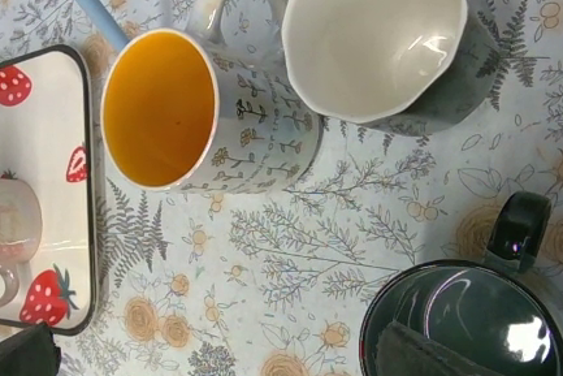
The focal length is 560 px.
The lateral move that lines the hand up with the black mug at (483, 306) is 0.116 meters to the right.
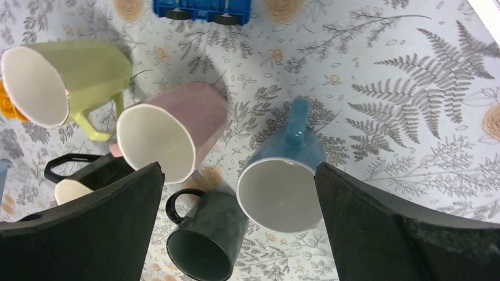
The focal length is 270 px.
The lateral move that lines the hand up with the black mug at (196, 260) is 0.059 meters to the left.
